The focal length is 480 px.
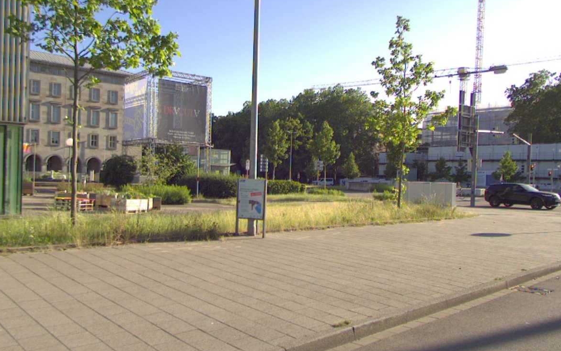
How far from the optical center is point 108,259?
6.95 meters

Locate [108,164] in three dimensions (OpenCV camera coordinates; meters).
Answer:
(-12.52, -0.80, 33.32)

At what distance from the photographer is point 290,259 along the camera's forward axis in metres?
7.97

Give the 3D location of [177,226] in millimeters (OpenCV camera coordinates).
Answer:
(-2189, 1037, 9838)

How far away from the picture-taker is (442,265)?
830 cm

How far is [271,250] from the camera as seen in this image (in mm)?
8734

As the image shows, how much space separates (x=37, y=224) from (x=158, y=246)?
242 centimetres

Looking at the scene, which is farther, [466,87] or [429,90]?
[466,87]

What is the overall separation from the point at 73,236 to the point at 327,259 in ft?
14.9

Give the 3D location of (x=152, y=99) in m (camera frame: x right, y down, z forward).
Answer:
(-10.72, -6.14, 38.81)

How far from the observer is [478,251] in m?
10.2

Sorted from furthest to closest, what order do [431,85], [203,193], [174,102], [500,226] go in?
[174,102] > [203,193] > [431,85] > [500,226]

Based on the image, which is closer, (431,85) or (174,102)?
(431,85)

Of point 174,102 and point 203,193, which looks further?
point 174,102

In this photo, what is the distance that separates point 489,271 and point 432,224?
22.8ft

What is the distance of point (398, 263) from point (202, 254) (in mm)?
3275

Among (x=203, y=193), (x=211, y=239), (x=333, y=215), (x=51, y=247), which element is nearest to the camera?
(x=51, y=247)

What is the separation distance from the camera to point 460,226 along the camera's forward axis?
14.6 meters

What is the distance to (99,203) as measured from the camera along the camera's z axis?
62.8 feet

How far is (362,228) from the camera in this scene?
12868 mm

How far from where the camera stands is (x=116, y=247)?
802 centimetres

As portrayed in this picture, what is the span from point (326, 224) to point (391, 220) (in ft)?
10.3

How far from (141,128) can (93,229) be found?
1057 inches
